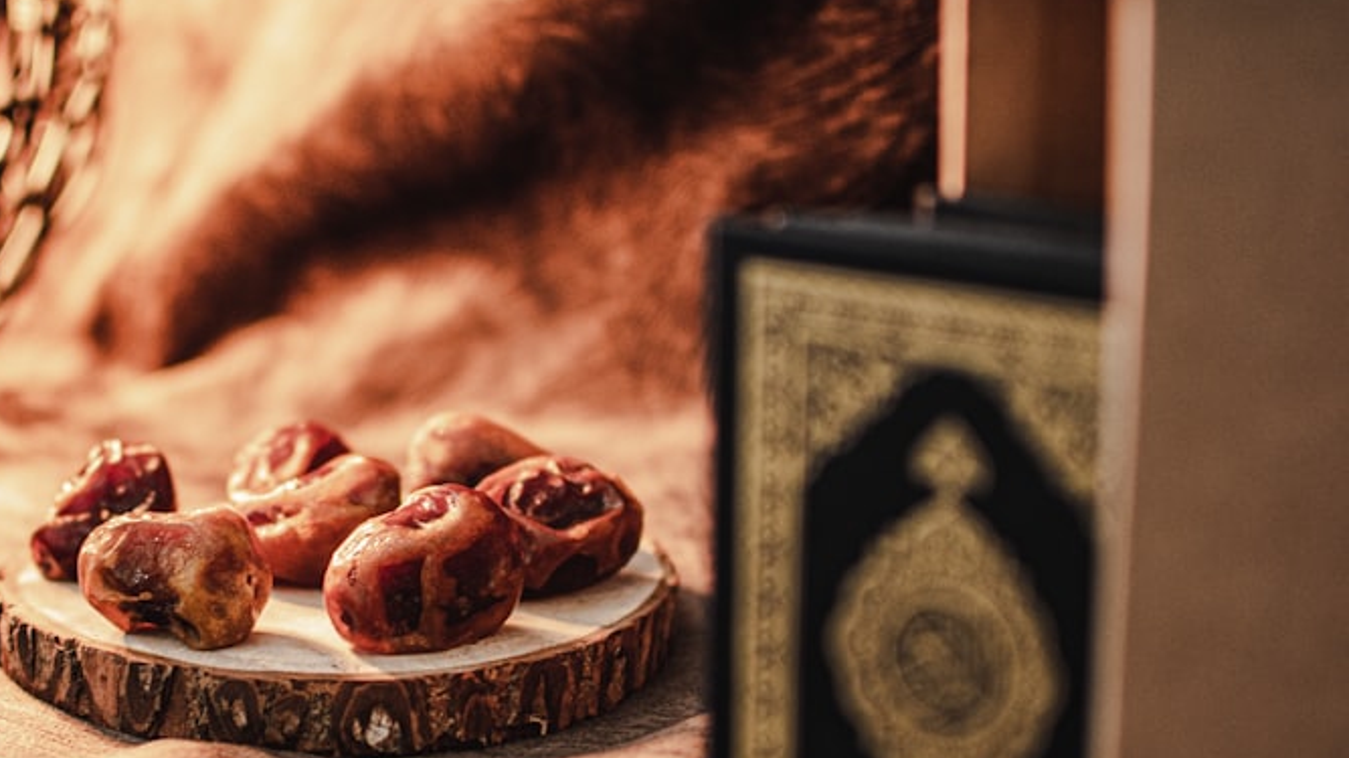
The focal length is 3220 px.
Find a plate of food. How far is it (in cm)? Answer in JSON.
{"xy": [340, 597], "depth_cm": 59.4}
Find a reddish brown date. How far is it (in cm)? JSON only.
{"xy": [425, 575], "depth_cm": 58.7}
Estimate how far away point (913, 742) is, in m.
0.48
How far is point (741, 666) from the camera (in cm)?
49.1
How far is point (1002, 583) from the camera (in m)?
0.47
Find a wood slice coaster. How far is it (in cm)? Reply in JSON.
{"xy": [334, 676], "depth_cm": 58.9}
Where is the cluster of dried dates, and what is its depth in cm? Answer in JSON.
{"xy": [338, 534], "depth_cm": 62.8}
